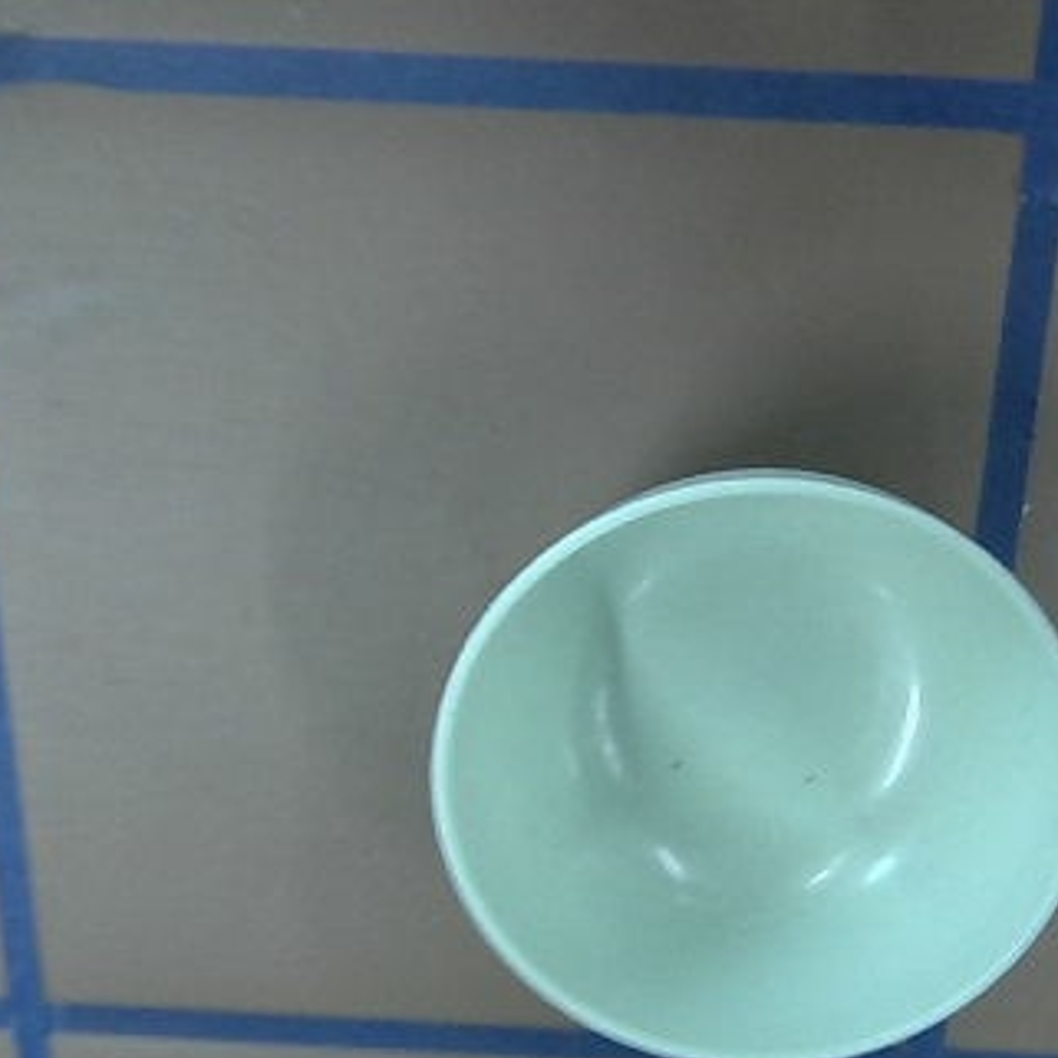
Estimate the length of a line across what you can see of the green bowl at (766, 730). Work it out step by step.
Physical size ≈ 12.2 cm
Edge pixels: (473, 915), (1048, 628)
Size in the image = √((1048 − 473)² + (915 − 628)²) = 643 px
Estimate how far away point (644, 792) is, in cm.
33.2
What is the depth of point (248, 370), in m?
0.309
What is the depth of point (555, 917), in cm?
31.0
